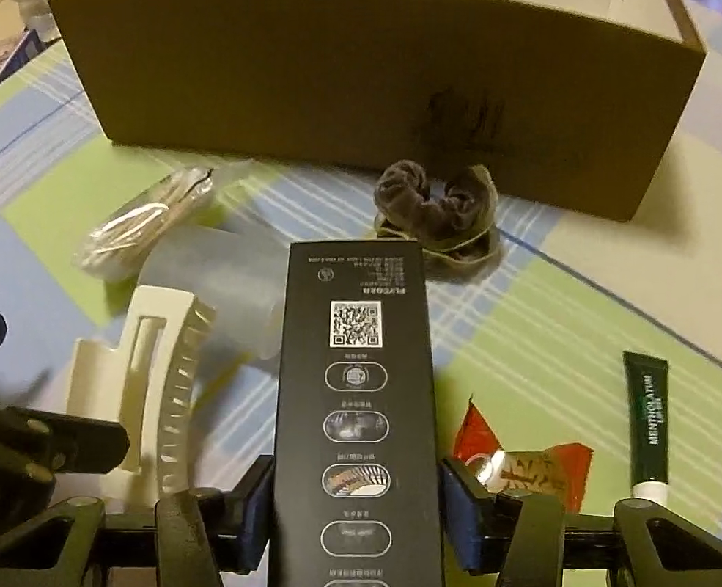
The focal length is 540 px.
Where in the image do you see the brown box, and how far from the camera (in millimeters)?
[382,73], 249 millimeters

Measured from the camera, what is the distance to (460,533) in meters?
0.105

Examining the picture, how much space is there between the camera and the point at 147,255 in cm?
24.6

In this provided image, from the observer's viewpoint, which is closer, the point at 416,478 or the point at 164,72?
the point at 416,478

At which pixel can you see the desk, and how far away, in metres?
(690, 329), 0.245 metres

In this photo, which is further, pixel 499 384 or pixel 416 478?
pixel 499 384

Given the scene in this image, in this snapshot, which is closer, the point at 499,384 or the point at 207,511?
the point at 207,511

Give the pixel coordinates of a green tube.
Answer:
[649, 425]

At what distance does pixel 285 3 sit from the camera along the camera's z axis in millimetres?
226

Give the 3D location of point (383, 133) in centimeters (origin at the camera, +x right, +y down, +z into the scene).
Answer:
(1.2, -8.5, 28.3)

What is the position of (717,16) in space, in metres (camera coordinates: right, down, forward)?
(0.386, -0.312, 0.450)

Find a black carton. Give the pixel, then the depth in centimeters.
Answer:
(358, 417), 12.4 centimeters

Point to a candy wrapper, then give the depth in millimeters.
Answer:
(528, 469), 181 millimeters

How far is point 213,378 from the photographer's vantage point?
0.239 m

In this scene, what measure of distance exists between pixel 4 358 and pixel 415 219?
226mm

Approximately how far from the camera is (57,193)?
1.045ft

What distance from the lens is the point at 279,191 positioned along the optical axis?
307mm

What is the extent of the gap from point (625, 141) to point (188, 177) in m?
0.214

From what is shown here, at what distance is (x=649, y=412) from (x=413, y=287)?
0.464 ft

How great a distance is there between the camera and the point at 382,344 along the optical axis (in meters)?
0.135

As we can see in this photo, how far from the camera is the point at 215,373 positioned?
241mm

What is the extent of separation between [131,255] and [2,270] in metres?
0.116
